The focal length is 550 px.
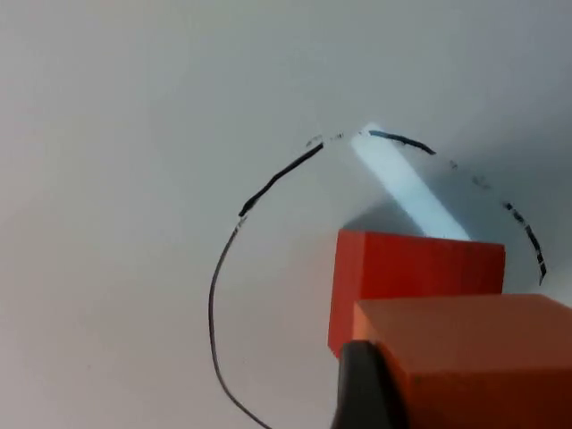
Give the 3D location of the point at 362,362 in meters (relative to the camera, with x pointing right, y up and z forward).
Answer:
(0.014, -0.026, 0.102)

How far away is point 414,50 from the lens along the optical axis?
0.241 meters

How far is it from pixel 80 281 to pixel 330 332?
10.6 cm

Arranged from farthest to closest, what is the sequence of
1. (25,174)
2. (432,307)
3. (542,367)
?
(25,174)
(432,307)
(542,367)

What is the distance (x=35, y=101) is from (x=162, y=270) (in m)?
0.088

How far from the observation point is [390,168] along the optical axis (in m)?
0.239

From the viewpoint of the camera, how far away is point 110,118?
0.232m

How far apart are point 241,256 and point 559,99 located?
0.518ft

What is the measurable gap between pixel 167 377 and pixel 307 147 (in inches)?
4.51

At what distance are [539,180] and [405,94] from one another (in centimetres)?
7.1

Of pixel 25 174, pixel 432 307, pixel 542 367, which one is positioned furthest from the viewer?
pixel 25 174

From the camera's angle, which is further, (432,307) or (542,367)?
(432,307)

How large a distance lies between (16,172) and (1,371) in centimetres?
8.2

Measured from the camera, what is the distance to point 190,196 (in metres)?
0.233

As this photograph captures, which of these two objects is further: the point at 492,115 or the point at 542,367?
the point at 492,115

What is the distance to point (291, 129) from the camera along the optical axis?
0.236m

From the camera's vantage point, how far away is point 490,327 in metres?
0.119

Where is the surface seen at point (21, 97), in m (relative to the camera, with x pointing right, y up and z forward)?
(-0.111, 0.053, 0.229)

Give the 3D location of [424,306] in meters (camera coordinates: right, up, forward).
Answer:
(0.034, -0.020, 0.137)

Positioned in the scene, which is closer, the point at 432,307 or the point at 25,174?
the point at 432,307

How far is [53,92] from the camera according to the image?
230 millimetres

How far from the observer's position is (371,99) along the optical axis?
239mm

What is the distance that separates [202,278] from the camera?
0.233 m
